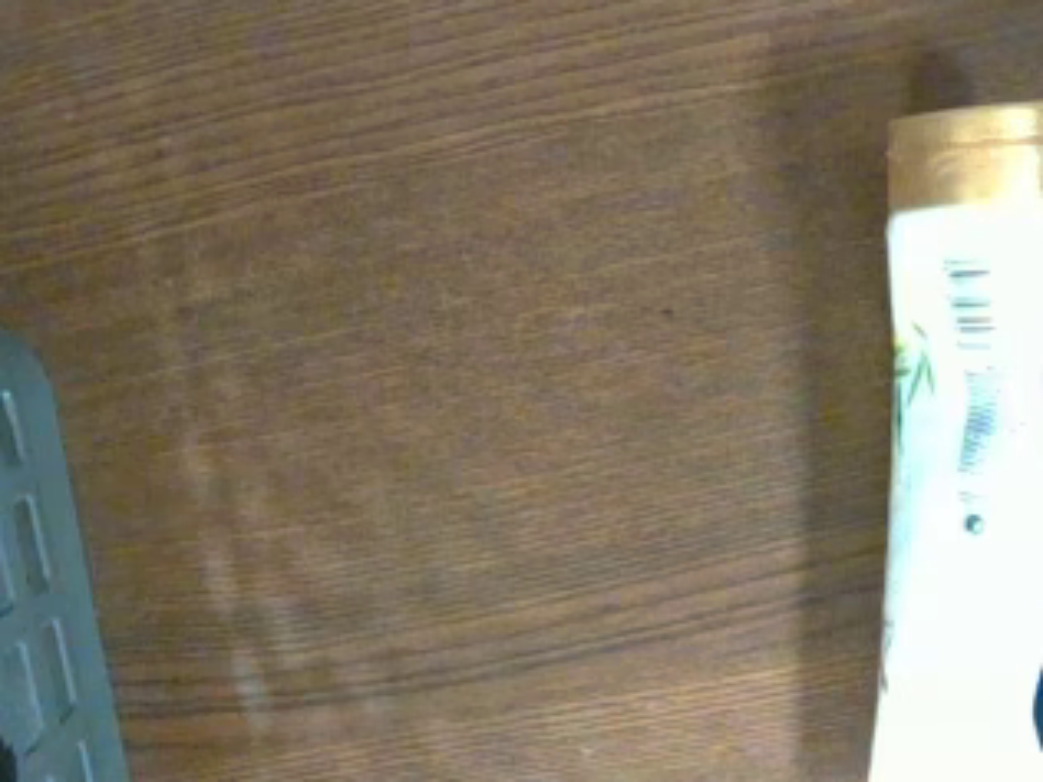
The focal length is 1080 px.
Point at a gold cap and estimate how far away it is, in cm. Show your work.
Position in the image: (972, 156)
Edge pixels: (977, 107), (982, 200)
Size in the image = sqrt((982 - 977)**2 + (200 - 107)**2) = 93 px
Actual size ~ 2.6 cm
Distance from the camera = focal length * actual size / size in the image = 1080 * 2.6 / 93 = 30.2 cm
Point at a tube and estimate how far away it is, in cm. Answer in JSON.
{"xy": [995, 559], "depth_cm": 29.6}
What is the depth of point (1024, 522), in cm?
29.4
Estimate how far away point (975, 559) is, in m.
0.297
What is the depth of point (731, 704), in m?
0.337
